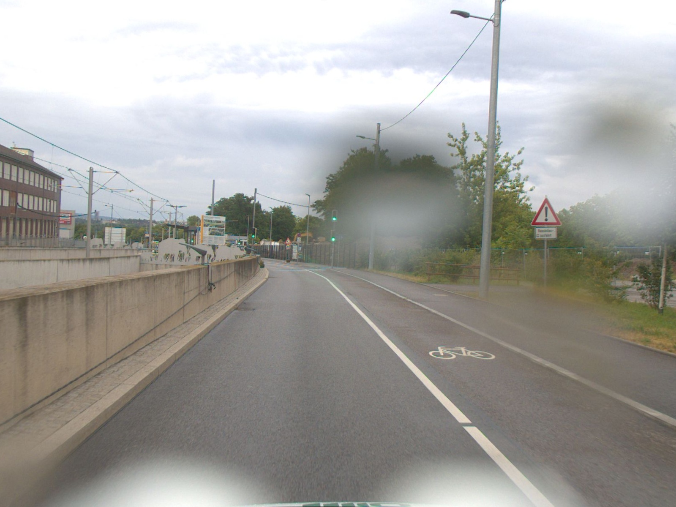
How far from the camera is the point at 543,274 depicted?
23864 millimetres

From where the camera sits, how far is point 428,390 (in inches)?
302

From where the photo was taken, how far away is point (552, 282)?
25302mm

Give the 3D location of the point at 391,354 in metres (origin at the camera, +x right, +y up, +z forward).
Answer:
(0.80, -1.45, 10.26)

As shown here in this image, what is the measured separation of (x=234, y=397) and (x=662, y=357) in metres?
6.66

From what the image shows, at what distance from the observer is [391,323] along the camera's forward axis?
14775 mm

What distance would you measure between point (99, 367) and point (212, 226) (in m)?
67.8

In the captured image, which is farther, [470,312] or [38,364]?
[470,312]

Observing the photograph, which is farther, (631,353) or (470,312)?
(470,312)

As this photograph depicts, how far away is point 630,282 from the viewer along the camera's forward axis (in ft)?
67.4

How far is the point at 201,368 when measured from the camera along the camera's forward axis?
8698 millimetres

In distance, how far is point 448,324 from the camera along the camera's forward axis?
48.3 feet

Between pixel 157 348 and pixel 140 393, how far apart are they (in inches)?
91.8

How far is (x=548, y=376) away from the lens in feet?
28.1

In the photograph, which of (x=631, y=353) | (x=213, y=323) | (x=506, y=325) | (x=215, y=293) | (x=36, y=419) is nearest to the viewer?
(x=36, y=419)

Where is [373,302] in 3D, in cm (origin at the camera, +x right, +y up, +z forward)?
(106, -138, 2028)

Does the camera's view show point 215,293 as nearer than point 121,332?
No

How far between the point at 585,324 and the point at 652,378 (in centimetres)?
612

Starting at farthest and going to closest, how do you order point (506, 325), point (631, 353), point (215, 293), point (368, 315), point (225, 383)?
point (215, 293), point (368, 315), point (506, 325), point (631, 353), point (225, 383)

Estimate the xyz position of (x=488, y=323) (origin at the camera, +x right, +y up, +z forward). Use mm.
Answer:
(3193, -1406, 14599)

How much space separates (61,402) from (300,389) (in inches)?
99.9

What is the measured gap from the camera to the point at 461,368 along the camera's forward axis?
9169 millimetres

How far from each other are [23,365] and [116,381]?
73.4 inches
